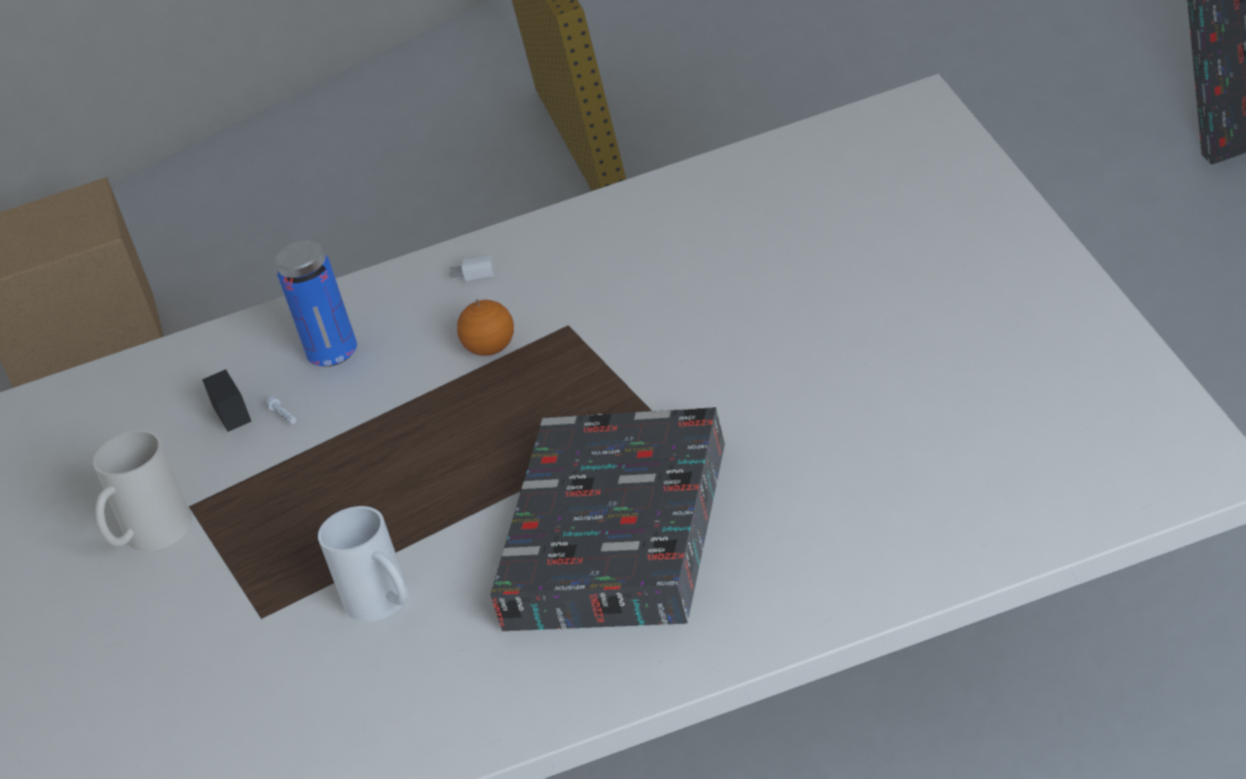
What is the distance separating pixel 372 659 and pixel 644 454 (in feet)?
1.180

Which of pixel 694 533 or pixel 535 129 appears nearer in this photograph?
pixel 694 533

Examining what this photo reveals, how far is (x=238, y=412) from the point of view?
9.923 ft

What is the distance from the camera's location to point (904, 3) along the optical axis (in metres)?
5.229

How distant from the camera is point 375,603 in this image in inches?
106.08

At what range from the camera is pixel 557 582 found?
261.1 cm

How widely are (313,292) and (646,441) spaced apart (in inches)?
19.54

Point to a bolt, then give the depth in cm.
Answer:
(276, 406), 303.3 cm

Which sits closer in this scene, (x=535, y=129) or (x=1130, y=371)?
(x=1130, y=371)

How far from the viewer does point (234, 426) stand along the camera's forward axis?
3032 millimetres

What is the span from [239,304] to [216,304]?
5.0 cm

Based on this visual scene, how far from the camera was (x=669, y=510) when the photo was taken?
266.4 cm

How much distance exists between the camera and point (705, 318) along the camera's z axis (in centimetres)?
301.0

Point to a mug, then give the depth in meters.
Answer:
(363,564), 2.663 meters

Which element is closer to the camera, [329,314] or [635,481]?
[635,481]

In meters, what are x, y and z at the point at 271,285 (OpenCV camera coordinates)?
(-0.664, -0.196, 4.896)

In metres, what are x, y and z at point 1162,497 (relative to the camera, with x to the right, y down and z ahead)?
(0.541, 0.108, 2.601)

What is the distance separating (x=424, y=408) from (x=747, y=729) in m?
0.940

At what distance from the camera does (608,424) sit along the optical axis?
110.28 inches
